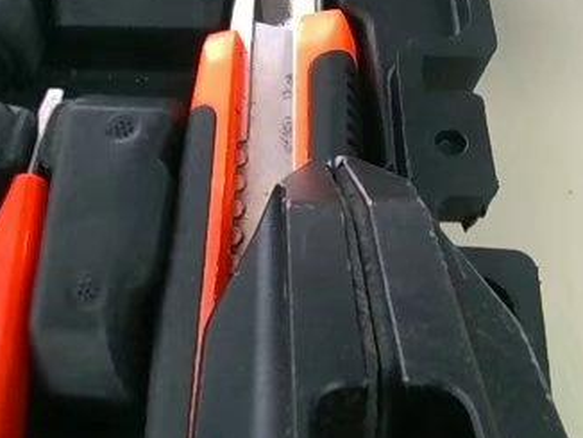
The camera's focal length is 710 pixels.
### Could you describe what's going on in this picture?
A black gripper reaches in from the bottom over a black molded case holding tools with orange and black parts. A flat strip of metal lies between two of the orange and black parts, and a plain pale surface shows at the right.

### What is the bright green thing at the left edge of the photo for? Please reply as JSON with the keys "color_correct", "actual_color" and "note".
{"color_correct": false, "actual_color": "red-orange", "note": "The thing at the left edge is red-orange, not green. It looks like a tool handle with a thin metal shaft, but its exact use isn't clear."}

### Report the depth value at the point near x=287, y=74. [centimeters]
12.3 cm

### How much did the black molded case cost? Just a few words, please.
Can't tell from a photo.

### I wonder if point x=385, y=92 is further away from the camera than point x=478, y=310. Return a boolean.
True

